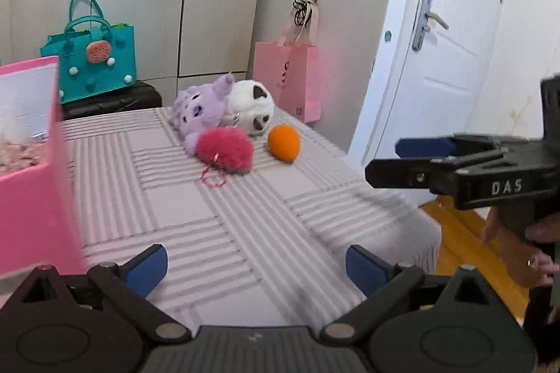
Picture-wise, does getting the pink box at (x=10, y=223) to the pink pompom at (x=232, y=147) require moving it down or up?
up

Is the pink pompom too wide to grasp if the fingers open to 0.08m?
no

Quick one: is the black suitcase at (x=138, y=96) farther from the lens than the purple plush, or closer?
farther

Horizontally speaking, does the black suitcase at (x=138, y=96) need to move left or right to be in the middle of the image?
right

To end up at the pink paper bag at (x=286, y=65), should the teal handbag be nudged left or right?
right

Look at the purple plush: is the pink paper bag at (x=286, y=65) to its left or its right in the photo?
right

